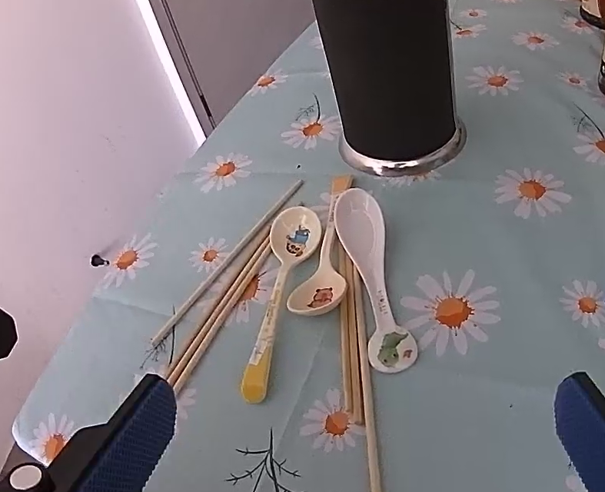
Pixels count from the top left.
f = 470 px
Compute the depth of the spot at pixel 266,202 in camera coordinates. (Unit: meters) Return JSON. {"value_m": 0.417}
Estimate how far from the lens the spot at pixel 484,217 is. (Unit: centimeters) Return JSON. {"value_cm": 33.6}
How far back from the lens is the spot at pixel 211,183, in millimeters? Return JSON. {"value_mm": 458}
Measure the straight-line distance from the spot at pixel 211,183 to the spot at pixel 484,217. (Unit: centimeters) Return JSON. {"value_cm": 26.0}
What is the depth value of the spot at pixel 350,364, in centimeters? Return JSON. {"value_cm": 28.4}
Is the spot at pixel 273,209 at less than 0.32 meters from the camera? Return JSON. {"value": false}
